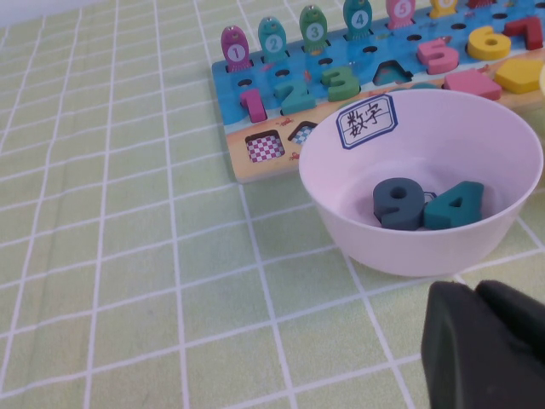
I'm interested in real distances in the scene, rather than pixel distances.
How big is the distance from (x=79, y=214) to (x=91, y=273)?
2.87 inches

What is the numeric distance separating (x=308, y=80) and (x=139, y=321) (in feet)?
0.890

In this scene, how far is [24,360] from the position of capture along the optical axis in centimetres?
31.2

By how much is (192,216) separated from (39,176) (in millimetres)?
170

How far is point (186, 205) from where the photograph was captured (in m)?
0.393

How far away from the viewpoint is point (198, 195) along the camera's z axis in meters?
0.399

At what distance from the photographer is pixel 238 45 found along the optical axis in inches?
19.91

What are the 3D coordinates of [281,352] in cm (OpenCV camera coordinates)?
(0.4, 7.8, 28.2)

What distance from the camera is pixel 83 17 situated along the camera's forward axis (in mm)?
749

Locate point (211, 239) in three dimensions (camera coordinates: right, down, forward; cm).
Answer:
(-4.4, 2.1, 36.0)

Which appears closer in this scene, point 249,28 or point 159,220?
point 159,220

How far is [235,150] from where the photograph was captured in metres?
0.419

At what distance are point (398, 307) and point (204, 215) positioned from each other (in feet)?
0.521

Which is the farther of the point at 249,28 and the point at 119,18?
the point at 119,18

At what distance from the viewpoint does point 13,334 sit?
33.0 centimetres

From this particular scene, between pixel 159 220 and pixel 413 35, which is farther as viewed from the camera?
pixel 413 35

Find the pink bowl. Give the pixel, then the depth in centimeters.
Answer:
(478, 247), 27.7 centimeters

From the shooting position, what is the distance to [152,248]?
1.200ft
